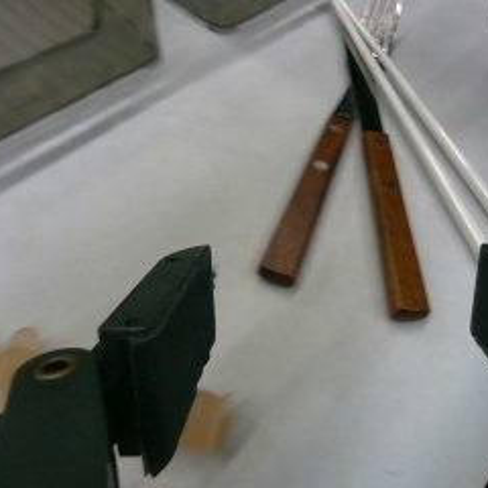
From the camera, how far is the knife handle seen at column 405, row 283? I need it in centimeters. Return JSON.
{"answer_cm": 17.8}
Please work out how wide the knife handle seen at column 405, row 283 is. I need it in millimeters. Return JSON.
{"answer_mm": 14}
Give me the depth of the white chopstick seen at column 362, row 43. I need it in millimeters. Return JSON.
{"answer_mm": 264}
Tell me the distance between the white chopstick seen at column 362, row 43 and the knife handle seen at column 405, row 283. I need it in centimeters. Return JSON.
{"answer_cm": 16.2}
